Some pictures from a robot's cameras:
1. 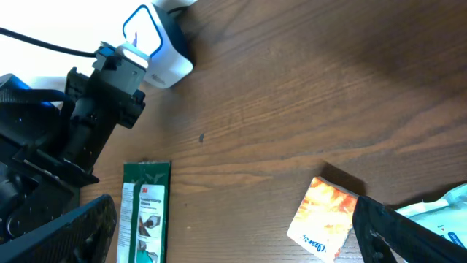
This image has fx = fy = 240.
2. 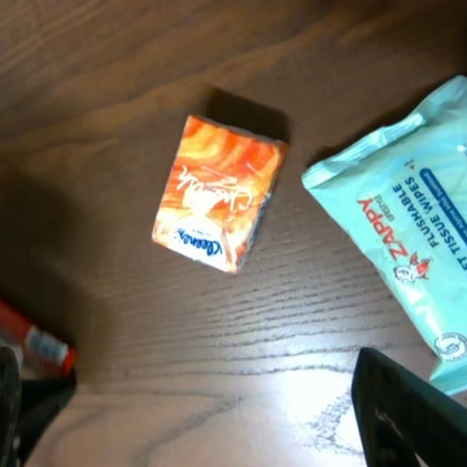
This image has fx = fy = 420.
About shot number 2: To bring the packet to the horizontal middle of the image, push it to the left.
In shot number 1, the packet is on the left.
